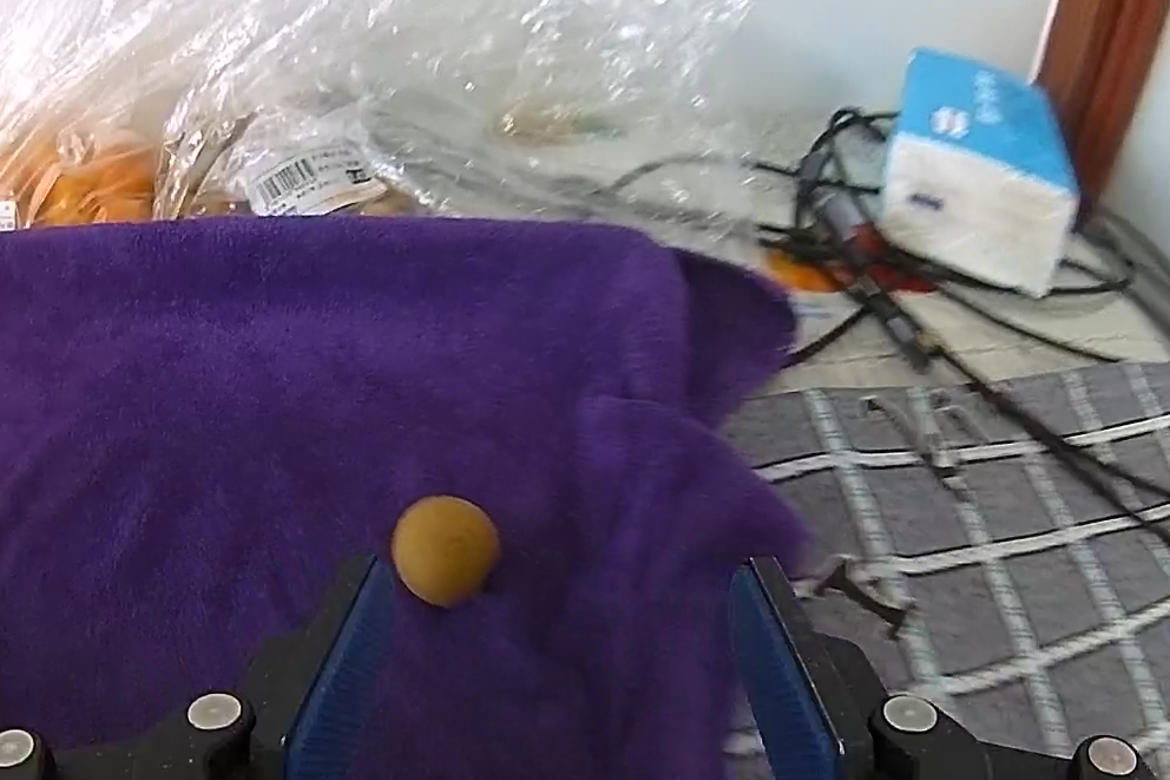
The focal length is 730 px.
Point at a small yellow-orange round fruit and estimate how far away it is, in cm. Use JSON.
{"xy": [445, 551], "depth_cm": 17.4}
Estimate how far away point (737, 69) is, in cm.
37.6
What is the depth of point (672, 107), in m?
0.308
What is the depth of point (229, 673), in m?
0.167
